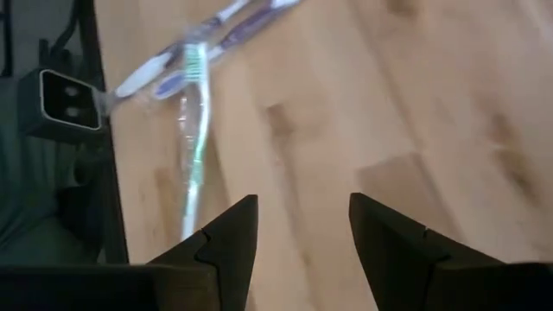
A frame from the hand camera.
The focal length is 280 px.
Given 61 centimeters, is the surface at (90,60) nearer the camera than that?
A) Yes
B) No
A
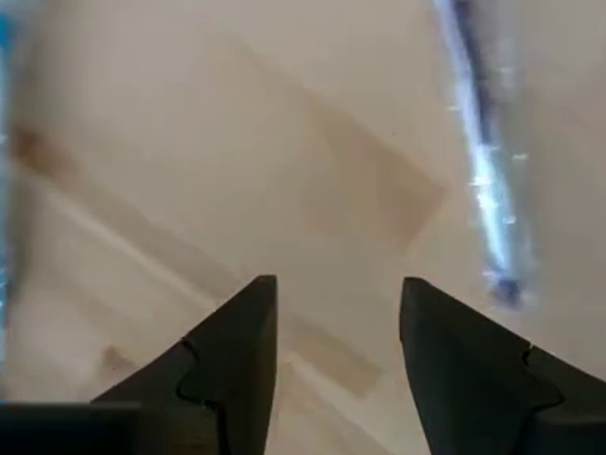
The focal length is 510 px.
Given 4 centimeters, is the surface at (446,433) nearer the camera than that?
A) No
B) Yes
A
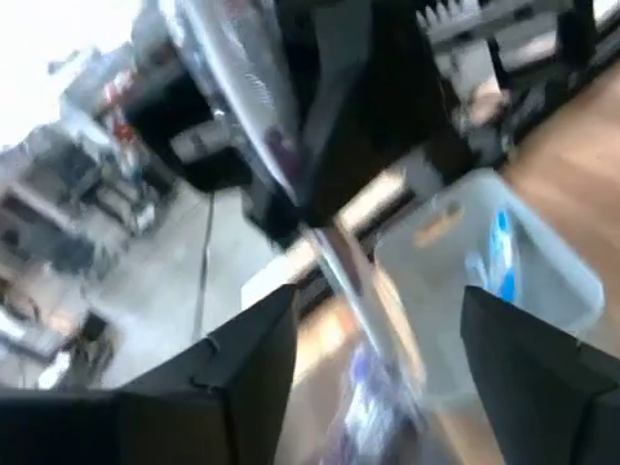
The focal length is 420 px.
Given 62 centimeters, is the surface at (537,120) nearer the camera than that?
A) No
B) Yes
B
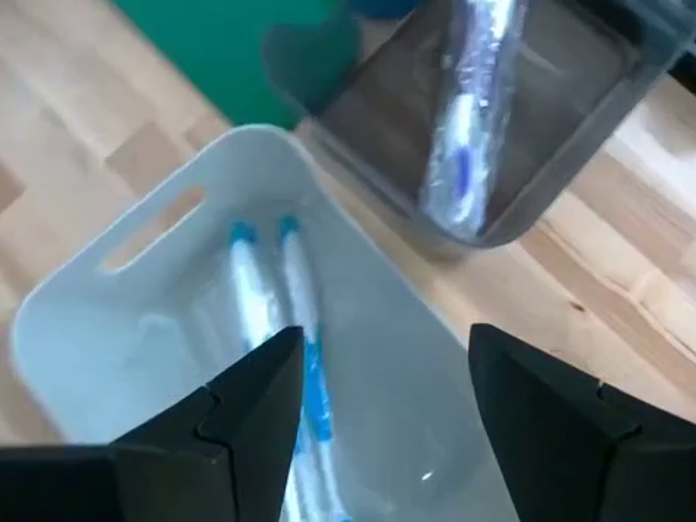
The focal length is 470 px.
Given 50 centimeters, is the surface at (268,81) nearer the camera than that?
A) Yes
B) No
A
